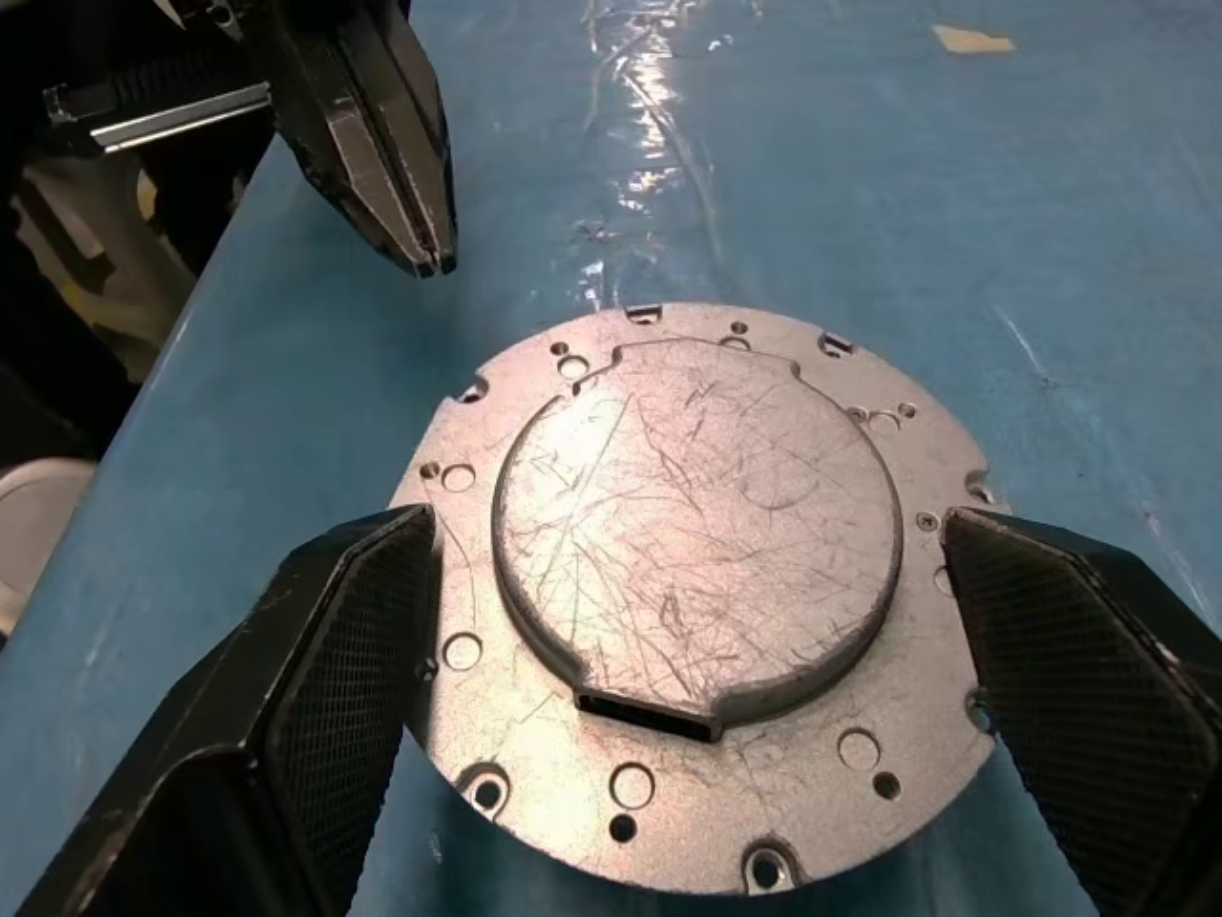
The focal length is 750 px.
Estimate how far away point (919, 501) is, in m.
0.106
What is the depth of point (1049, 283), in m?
0.201
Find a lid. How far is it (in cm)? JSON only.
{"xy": [695, 574], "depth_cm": 9.3}
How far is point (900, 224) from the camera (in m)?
0.224
